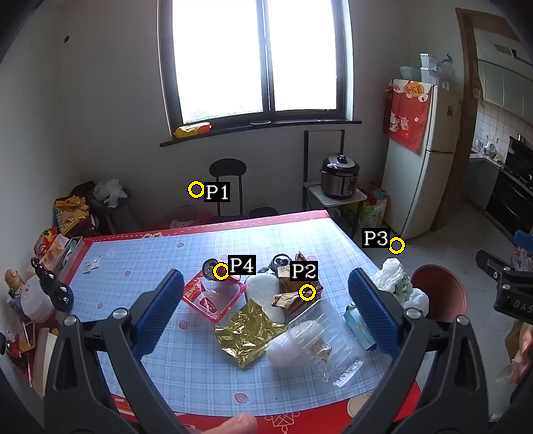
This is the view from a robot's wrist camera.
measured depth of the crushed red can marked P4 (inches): 18
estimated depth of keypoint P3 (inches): 62
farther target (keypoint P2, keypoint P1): keypoint P1
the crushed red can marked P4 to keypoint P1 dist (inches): 45
